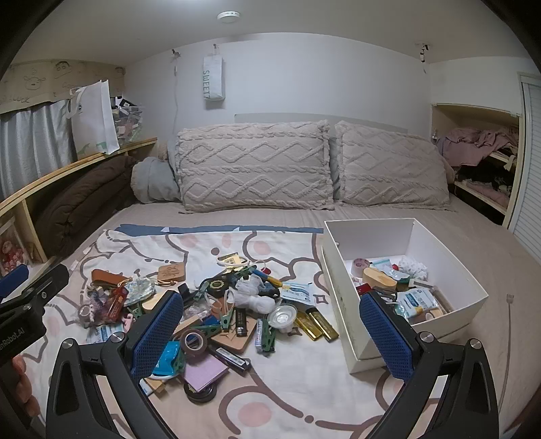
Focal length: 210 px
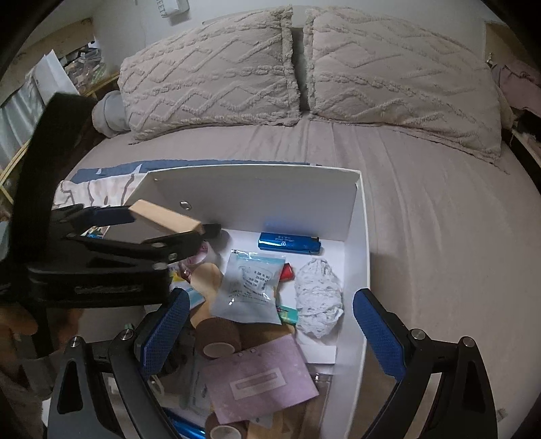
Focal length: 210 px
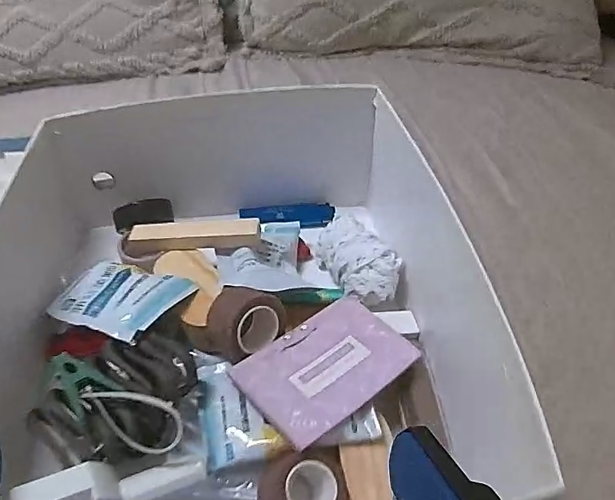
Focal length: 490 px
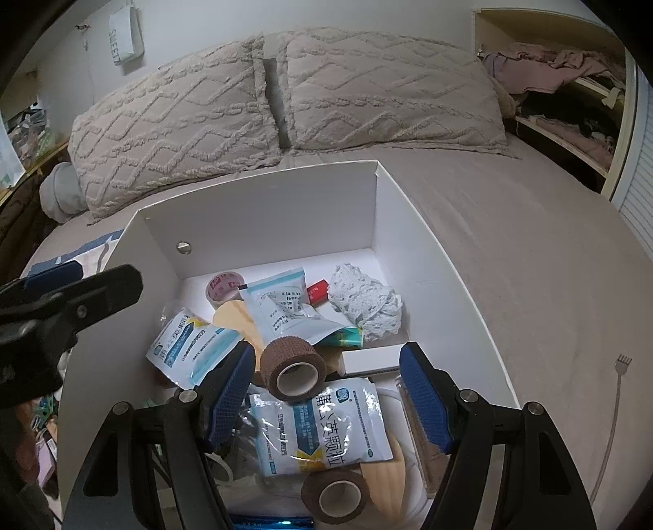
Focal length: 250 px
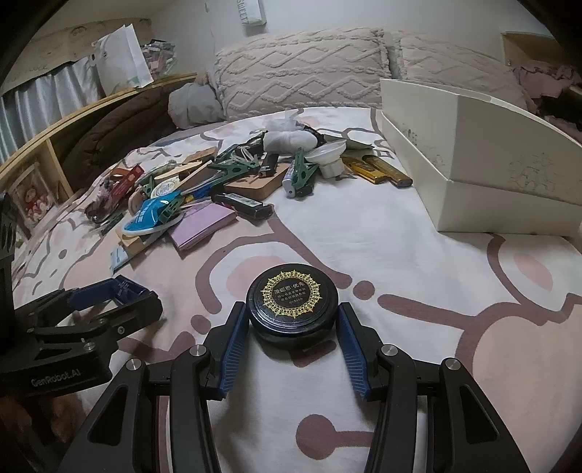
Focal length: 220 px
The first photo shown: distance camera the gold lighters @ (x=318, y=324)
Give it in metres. 0.34 m.
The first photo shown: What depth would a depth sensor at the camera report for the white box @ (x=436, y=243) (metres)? 0.37 m.
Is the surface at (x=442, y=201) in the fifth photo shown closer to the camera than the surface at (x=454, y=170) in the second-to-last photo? Yes.
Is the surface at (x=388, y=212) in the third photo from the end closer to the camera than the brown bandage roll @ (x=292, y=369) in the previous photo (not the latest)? No.
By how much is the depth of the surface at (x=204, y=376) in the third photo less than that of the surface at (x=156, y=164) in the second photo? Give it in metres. 0.15 m.
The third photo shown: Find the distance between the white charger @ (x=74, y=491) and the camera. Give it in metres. 0.20 m.
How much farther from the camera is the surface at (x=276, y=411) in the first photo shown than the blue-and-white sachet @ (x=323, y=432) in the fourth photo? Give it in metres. 0.06 m.
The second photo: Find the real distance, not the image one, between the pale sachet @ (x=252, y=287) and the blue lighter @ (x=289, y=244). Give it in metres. 0.08 m.
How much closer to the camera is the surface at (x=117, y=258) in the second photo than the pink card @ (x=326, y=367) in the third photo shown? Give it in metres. 0.19 m.
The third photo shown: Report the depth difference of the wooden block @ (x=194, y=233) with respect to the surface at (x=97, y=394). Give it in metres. 0.11 m.
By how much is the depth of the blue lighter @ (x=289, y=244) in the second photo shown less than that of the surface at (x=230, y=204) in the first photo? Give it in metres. 0.58 m.
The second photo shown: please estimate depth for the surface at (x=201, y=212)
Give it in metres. 0.28 m.
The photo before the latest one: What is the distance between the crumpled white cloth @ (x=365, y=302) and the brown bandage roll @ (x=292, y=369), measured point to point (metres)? 0.08 m.
